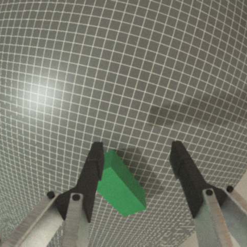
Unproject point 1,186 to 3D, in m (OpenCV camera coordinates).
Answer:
(-0.263, 0.137, 0.255)

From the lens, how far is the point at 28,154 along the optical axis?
21.6 cm

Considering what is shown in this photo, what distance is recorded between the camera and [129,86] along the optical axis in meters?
0.175

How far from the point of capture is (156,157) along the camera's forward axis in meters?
0.210

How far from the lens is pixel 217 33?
14.6cm

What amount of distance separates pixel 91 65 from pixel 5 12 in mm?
153

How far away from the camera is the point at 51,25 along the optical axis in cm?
14.7

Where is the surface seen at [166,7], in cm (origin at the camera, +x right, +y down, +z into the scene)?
(4.8, -12.7, 13.8)

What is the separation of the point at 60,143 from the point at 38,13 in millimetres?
173

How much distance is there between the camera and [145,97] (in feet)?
0.589

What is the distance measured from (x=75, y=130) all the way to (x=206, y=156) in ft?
0.616

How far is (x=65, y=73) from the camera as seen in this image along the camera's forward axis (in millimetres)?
170

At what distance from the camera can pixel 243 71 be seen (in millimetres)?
160

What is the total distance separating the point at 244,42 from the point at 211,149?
0.511 ft

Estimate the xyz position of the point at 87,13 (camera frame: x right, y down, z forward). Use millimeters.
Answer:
(-39, -121, 143)

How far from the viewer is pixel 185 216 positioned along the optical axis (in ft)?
0.873

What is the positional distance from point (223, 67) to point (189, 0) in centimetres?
9.0

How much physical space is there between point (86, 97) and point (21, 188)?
23.0 cm
